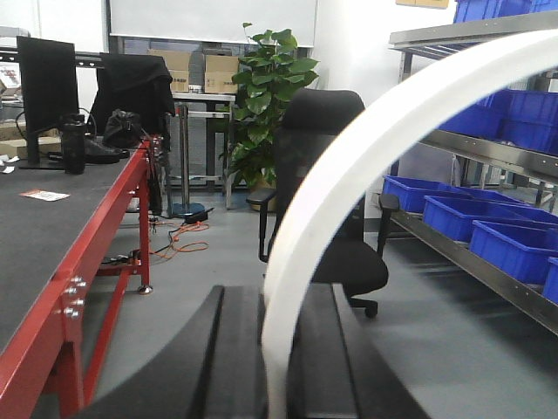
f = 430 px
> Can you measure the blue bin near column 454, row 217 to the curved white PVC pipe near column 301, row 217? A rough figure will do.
Around 2.3 m, point to point.
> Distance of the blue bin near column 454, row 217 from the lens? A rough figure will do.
It's roughly 2.2 m from the lens.
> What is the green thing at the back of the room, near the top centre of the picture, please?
A leafy plant
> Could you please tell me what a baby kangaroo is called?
A joey
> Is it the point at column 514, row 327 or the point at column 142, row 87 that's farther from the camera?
The farther one is the point at column 142, row 87.
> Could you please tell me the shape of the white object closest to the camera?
It is a long, smooth strip that curves in an arc.
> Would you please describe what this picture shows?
A workshop or lab with a red-framed table on the left, a black office chair and a leafy plant in the middle, metal shelves of blue bins on the right, and a curved white object in the foreground.
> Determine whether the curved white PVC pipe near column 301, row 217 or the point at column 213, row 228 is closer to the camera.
It's the curved white PVC pipe near column 301, row 217.
